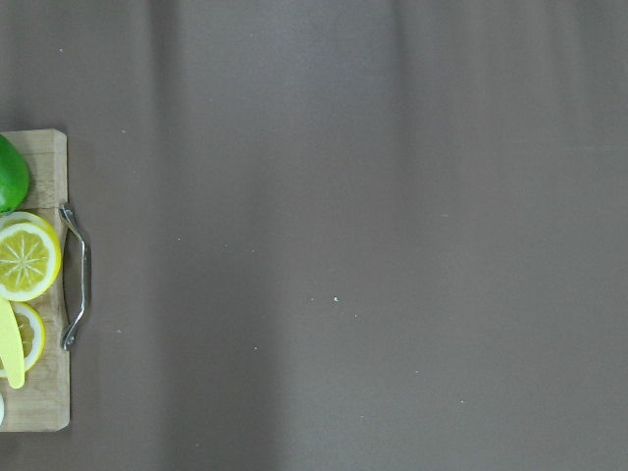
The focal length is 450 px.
Estimate the camera's range to the spot at pixel (x=281, y=237). Answer in a sentence. Answer: The spot at pixel (x=281, y=237) appears at a camera distance of 36.6 centimeters.
Please tell me the depth of the spot at pixel (x=139, y=411) as seen from the camera. Answer in a sentence. Answer: The camera is separated from the spot at pixel (x=139, y=411) by 36.3 centimeters.
Compute the depth of the spot at pixel (x=347, y=126) in camera coordinates. Answer in a sentence. Answer: The distance from the camera to the spot at pixel (x=347, y=126) is 36.8 centimeters.
The spot at pixel (x=281, y=237) is how far from the spot at pixel (x=290, y=360)? Answer in a sentence. Answer: The 3D distance between the spot at pixel (x=290, y=360) and the spot at pixel (x=281, y=237) comes to 9.8 centimeters.
How far is the spot at pixel (x=468, y=200) from where the picture was taken? Answer in a sentence. Answer: The picture puts the spot at pixel (x=468, y=200) at a depth of 35.9 centimeters.
